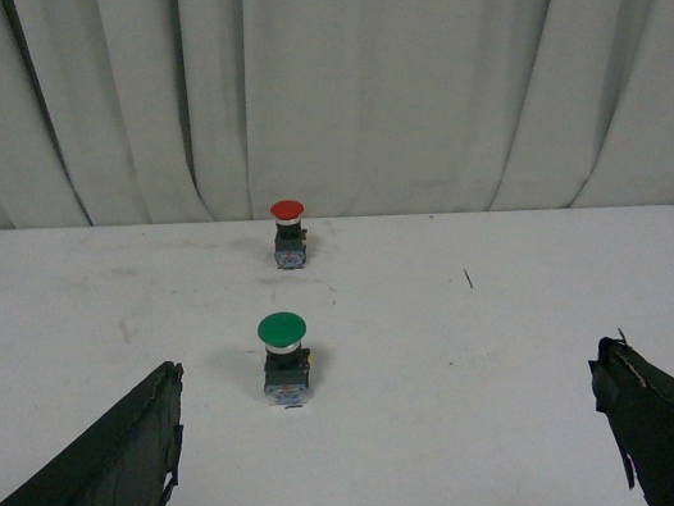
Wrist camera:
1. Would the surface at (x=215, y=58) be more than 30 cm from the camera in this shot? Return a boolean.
True
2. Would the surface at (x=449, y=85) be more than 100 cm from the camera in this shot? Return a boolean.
False
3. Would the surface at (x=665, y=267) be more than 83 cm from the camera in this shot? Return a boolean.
False
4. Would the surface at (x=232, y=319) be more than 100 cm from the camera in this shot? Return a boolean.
False
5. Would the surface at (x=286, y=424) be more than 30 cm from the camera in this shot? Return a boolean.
True
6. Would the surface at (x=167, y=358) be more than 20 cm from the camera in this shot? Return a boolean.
True
